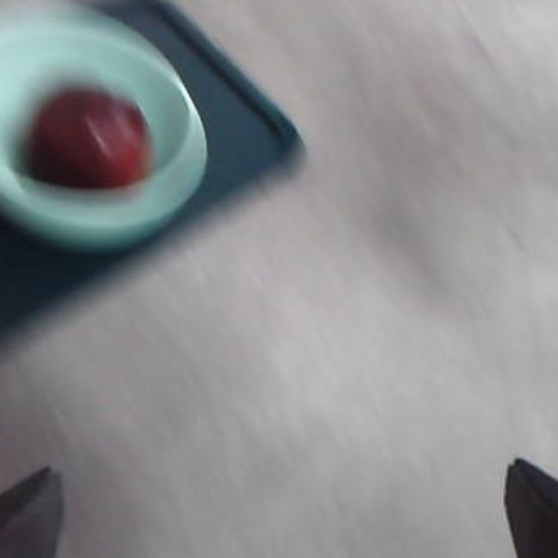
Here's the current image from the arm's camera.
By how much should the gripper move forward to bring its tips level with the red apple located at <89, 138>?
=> 0.25 m
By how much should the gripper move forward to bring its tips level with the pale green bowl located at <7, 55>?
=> 0.30 m
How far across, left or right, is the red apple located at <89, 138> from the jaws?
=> left by 0.09 m
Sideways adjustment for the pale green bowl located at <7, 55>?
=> left by 0.14 m
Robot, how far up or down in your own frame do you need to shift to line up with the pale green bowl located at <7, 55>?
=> up by 0.06 m
